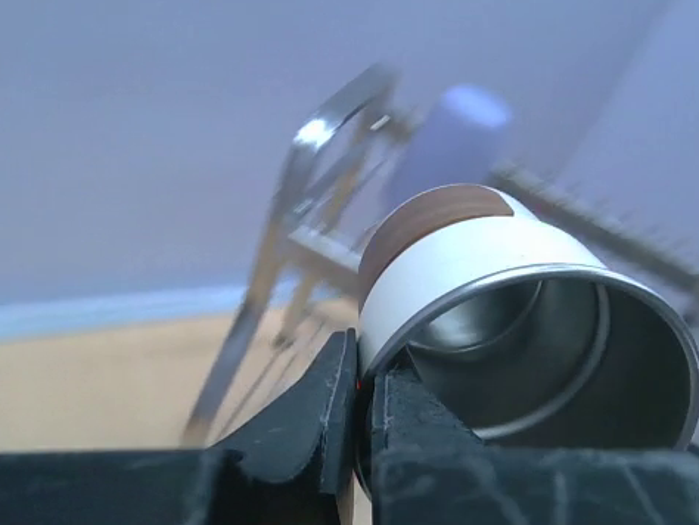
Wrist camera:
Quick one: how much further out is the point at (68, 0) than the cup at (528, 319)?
31.4 centimetres.
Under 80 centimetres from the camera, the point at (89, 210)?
Yes.
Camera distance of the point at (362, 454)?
12.5 centimetres.
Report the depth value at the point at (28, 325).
68.8 centimetres.
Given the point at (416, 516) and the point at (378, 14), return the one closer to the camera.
The point at (416, 516).
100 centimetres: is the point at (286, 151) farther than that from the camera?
No.
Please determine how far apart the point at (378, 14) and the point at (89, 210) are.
37.5 centimetres.
